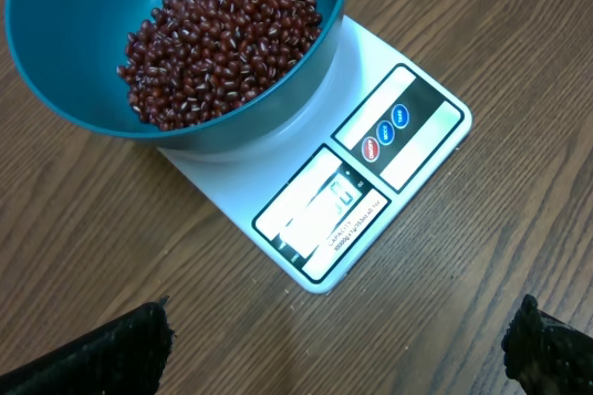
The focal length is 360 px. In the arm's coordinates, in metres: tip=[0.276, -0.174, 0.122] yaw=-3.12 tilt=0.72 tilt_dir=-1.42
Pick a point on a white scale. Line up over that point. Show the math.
White scale: pixel (313, 188)
Where the gripper would land: (367, 306)
Error right in the image ~ -0.032 m
Error up in the image ~ 0.070 m
Image right, in the arm's axes = (cos(yaw), sin(yaw)) = (cos(-3.12), sin(-3.12)) = (-1.000, -0.022)
Image up, in the arm's axes = (-sin(yaw), cos(yaw)) = (0.022, -1.000)
Move = error right * image right + error up * image up = -0.032 * (-1.000, -0.022) + 0.070 * (0.022, -1.000) = (0.034, -0.069) m
Goal = tip + move = (0.276, -0.174) + (0.034, -0.069) = (0.310, -0.243) m
Length of the move = sqrt(0.034**2 + (-0.069)**2) = 0.077 m
Lined up already (within 0.02 m)? 0.077 >= 0.02, so no
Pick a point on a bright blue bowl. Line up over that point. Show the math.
Bright blue bowl: pixel (68, 30)
Where the gripper would land: (367, 306)
Error right in the image ~ -0.159 m
Error up in the image ~ 0.144 m
Image right, in the arm's axes = (cos(yaw), sin(yaw)) = (cos(-3.12), sin(-3.12)) = (-1.000, -0.022)
Image up, in the arm's axes = (-sin(yaw), cos(yaw)) = (0.022, -1.000)
Move = error right * image right + error up * image up = -0.159 * (-1.000, -0.022) + 0.144 * (0.022, -1.000) = (0.162, -0.141) m
Goal = tip + move = (0.276, -0.174) + (0.162, -0.141) = (0.438, -0.315) m
Length of the move = sqrt(0.162**2 + (-0.141)**2) = 0.215 m
Lined up already (within 0.02 m)? 0.215 >= 0.02, so no
